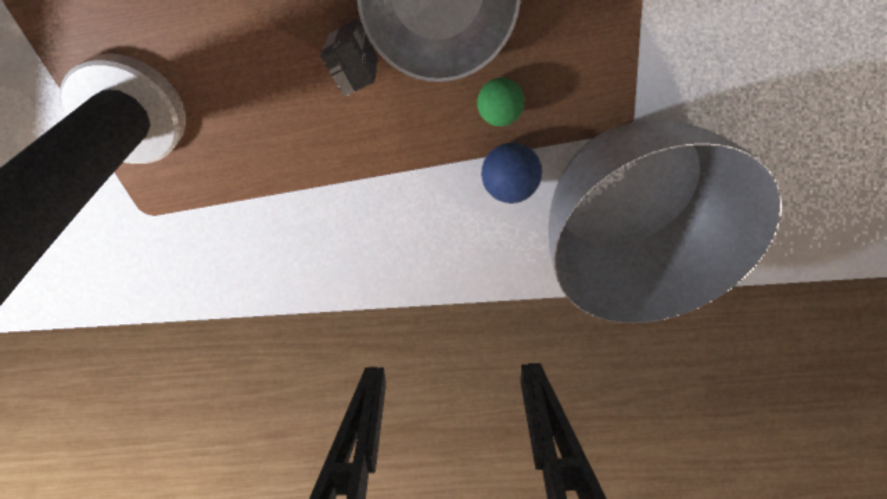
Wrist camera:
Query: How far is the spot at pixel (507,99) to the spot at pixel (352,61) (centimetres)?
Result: 12.7
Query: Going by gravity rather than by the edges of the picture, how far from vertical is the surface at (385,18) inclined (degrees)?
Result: 48
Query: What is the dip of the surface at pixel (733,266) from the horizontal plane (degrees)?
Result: 86
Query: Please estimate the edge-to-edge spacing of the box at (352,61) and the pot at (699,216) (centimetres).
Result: 17.9
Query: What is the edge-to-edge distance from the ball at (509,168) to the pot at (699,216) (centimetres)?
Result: 1.6
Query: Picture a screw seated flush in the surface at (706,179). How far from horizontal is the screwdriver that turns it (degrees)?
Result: 27
